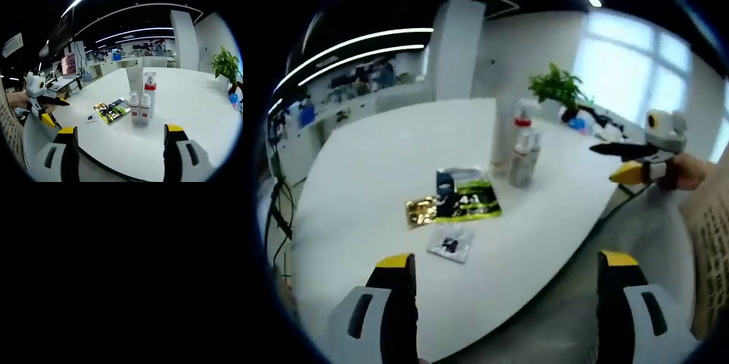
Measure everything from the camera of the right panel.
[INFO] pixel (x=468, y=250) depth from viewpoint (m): 0.224
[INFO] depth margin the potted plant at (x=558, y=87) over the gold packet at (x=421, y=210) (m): 0.559
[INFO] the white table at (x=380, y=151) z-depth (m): 0.394
